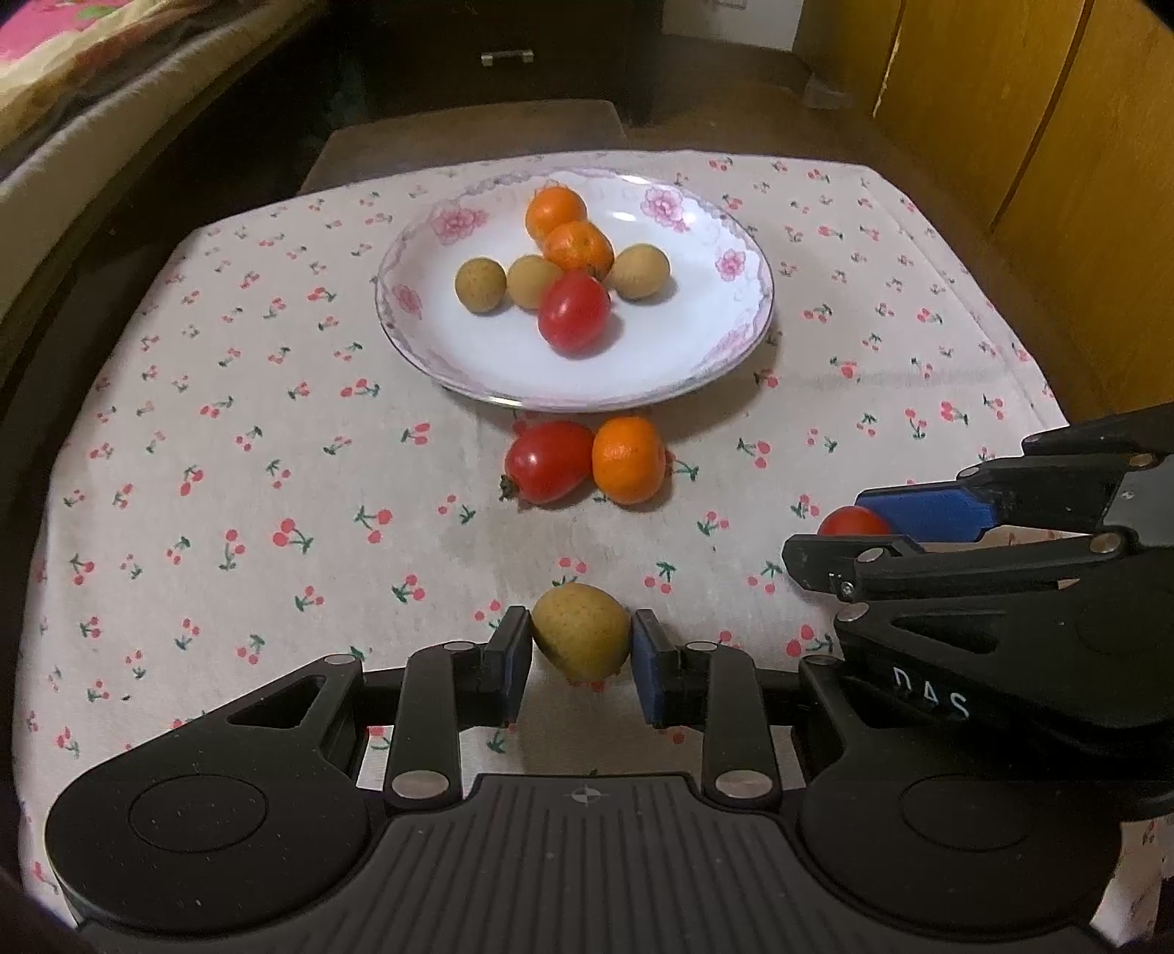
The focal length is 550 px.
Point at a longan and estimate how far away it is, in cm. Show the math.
Location: (580, 641)
Edge pixels: (548, 591), (620, 670)
Span in pixels = √((620 - 548)² + (670 - 591)²) = 107 px
Real span ≈ 3.0 cm
Depth = focal length × real span / span in pixels = 550 × 3.0 / 107 = 15.4 cm
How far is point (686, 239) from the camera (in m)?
0.274
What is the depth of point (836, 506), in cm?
21.6
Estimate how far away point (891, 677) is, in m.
0.087
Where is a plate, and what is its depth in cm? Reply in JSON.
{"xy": [470, 360], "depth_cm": 23.5}
